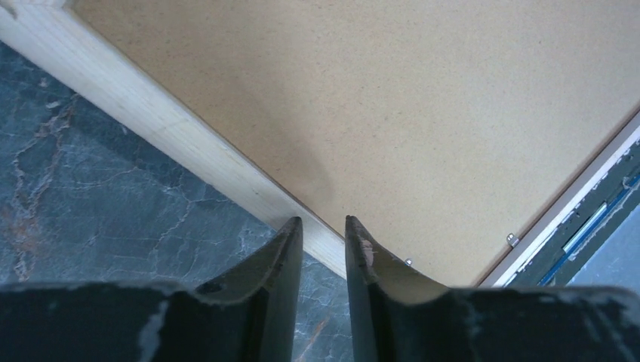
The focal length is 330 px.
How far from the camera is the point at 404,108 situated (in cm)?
16.6

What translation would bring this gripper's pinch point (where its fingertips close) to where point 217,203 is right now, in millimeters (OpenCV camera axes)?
(-48, -9, 3)

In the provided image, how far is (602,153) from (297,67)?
293mm

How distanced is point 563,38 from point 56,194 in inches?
10.74

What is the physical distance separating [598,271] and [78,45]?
1.848 ft

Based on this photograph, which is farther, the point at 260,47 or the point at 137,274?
the point at 137,274

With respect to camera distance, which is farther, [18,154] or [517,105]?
[517,105]

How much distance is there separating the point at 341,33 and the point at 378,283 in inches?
4.11

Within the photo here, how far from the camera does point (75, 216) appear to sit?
0.416 feet

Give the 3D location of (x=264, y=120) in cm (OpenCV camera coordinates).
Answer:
(-2.5, -2.6, 13.7)

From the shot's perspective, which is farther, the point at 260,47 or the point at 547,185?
the point at 547,185

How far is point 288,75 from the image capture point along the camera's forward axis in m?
0.133

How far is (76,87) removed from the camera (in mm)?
104

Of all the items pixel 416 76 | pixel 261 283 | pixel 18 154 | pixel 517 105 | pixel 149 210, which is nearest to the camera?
pixel 261 283

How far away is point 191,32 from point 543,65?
201 mm

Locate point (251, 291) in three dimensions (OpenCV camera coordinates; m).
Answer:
(-0.015, 0.023, 0.068)

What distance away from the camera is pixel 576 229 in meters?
0.348

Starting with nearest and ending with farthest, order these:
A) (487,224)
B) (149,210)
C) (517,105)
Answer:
(149,210), (517,105), (487,224)

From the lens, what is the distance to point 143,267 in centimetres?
14.8

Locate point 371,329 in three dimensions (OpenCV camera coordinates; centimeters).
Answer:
(0.9, 3.0, 6.6)

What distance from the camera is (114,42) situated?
0.104 meters

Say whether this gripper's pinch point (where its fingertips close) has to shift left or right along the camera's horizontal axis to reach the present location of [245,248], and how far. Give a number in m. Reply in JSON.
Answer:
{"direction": "left", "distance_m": 0.039}

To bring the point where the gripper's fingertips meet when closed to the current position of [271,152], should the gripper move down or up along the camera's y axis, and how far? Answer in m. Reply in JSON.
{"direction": "up", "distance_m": 0.032}

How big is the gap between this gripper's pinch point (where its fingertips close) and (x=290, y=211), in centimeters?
1.5

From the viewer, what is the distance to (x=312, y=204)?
16.7 cm

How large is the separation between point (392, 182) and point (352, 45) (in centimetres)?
7.8

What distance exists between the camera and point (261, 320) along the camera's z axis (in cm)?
5.8
